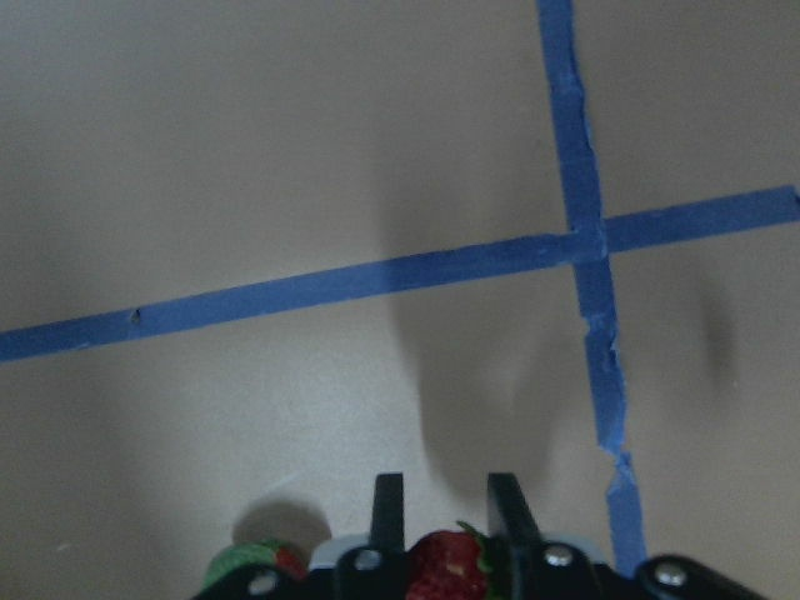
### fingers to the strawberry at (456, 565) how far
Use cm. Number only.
3.0

